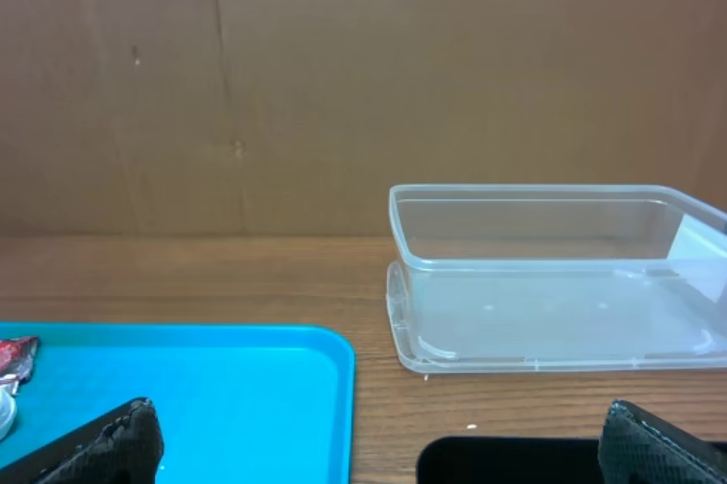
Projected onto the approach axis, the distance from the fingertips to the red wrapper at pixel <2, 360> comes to 218 millimetres.
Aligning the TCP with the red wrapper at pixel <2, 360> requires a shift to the left.
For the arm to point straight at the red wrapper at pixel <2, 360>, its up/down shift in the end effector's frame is 154 millimetres down.
